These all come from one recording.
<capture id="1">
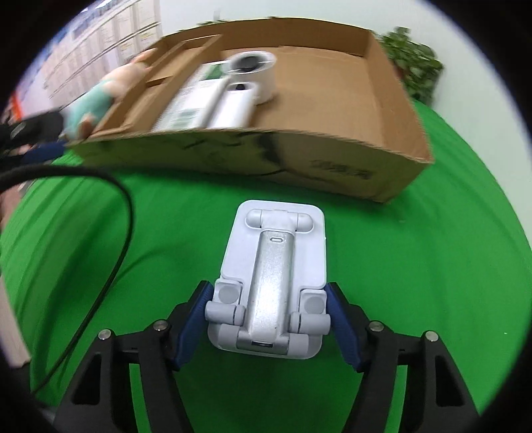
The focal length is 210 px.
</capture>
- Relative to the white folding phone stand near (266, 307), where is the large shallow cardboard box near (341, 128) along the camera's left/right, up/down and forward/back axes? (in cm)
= right 8.4; up 15.8; forward 9.8
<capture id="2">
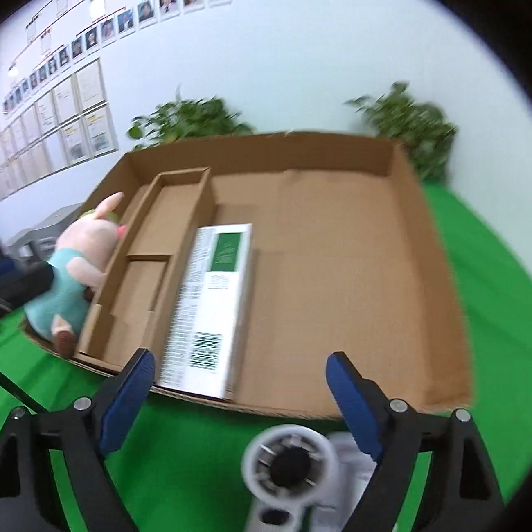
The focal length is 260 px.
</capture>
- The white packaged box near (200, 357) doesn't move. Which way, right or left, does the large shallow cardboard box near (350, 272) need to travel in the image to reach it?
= left
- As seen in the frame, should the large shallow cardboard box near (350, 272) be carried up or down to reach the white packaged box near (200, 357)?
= down
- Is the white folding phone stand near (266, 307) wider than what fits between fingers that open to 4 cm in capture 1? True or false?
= true
